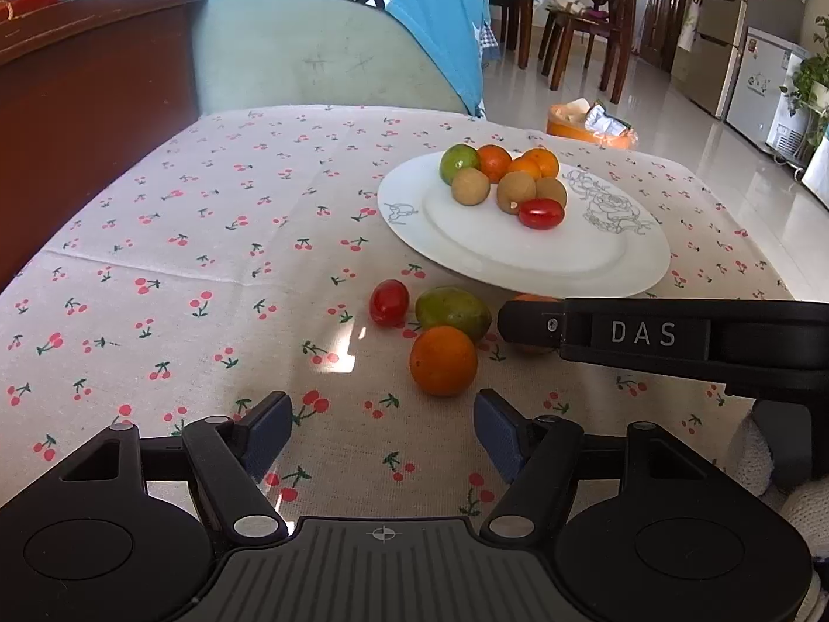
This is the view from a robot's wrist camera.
Question: Estimate the cherry tomato @ (x=389, y=302)'s real width, not how big it looks in the image.
Options: 7.6 cm | 3.8 cm | 1.9 cm
Answer: 1.9 cm

Question: How much jaw opening does the small orange @ (x=444, y=363) require?
Options: 0.6 cm | 2.8 cm | 1.3 cm
Answer: 2.8 cm

Question: Compare the green fruit @ (x=460, y=157) with the small orange @ (x=444, y=363): which one is closer to the camera?
Options: the small orange | the green fruit
Answer: the small orange

Question: depth from camera for the white plate
Options: 26.4 cm | 120.8 cm | 56.5 cm | 258.3 cm
Answer: 26.4 cm

